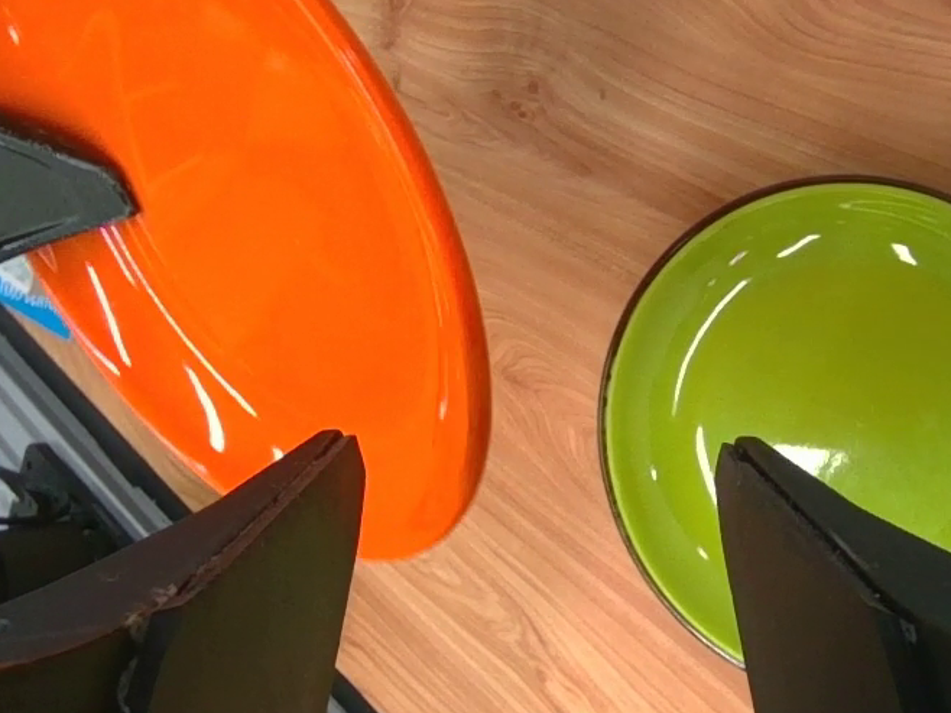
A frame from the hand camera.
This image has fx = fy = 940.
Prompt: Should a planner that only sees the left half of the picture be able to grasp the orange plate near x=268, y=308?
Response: yes

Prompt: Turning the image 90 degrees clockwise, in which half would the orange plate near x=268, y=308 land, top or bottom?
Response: top

